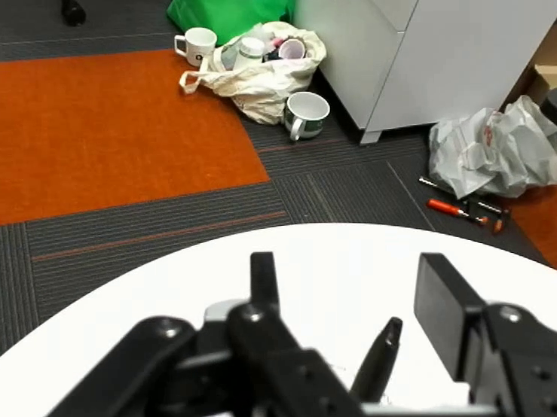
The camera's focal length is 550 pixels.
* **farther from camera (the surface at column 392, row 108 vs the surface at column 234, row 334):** the surface at column 392, row 108
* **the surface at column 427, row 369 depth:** 0.350 metres
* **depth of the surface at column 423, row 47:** 1.339 metres
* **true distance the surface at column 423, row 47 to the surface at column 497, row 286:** 1.052 metres
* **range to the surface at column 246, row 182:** 1.382 metres
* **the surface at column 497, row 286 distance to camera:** 0.399 metres
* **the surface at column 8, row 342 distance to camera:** 1.001 metres
